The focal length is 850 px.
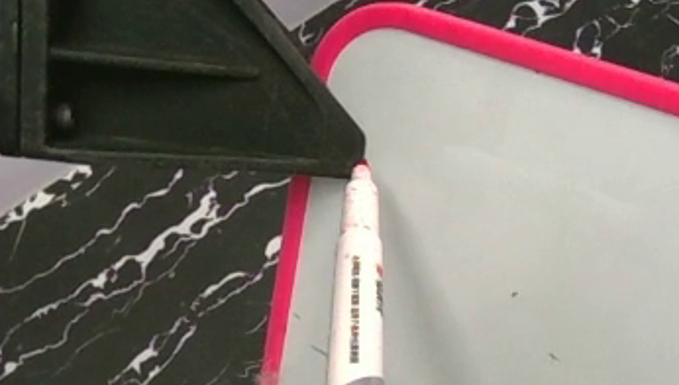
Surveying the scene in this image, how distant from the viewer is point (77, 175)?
567 millimetres

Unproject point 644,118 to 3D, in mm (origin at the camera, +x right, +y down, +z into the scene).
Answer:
(67, -16, 185)

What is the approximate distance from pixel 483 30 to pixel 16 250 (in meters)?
0.411

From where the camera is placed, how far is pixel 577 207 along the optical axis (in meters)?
0.197

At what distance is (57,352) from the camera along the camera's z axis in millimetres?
478

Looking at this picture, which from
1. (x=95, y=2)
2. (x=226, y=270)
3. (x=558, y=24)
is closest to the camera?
(x=95, y=2)

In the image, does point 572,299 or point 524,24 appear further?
point 524,24

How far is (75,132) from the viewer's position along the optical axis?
208mm

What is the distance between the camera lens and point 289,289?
9.93 inches

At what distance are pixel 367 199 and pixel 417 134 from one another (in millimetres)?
32

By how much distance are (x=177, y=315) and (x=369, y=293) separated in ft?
1.082

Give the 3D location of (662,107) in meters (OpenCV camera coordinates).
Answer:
(0.070, -0.018, 0.183)

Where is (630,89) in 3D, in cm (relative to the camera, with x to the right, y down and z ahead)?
(6.4, -2.2, 18.6)

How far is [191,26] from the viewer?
0.677 feet

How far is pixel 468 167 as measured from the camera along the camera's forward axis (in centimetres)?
21.2

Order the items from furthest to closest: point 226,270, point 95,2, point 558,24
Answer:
point 558,24, point 226,270, point 95,2

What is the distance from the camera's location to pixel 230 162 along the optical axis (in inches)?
8.60

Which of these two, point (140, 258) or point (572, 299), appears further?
point (140, 258)

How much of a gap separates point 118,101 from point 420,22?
0.074 m

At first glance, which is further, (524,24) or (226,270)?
(524,24)

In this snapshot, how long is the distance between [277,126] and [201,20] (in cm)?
3.1

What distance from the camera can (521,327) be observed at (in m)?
0.210

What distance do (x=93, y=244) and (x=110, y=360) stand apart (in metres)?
0.086
